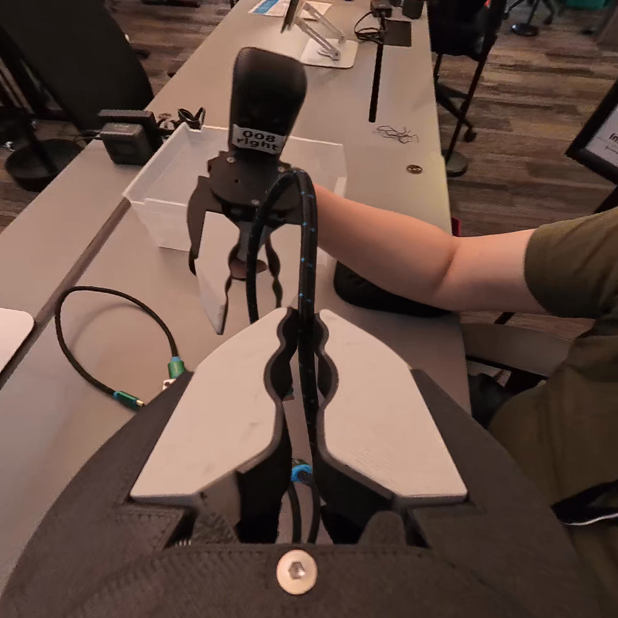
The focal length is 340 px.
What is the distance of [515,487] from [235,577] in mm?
53

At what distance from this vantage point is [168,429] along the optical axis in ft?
0.246

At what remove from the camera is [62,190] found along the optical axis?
655mm

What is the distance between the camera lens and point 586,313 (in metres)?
0.370

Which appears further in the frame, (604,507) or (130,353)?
(130,353)

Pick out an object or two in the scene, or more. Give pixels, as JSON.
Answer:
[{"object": "black braided HDMI cable", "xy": [308, 238]}]

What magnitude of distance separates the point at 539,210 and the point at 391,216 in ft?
5.960

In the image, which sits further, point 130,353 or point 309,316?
point 130,353

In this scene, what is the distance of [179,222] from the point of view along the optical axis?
0.509 meters

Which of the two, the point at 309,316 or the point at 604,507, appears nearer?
the point at 309,316

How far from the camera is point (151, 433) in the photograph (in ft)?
0.243

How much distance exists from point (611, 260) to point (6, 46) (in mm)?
2819

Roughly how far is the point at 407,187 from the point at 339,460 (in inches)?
27.87

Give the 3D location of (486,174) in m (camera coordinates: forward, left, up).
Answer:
(1.999, -1.004, 0.747)

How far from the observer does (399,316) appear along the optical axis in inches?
19.61

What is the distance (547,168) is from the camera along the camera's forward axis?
2.047 metres

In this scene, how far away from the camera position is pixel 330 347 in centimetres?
10.3

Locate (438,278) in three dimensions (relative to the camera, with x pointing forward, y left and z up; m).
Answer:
(0.440, -0.165, 0.036)
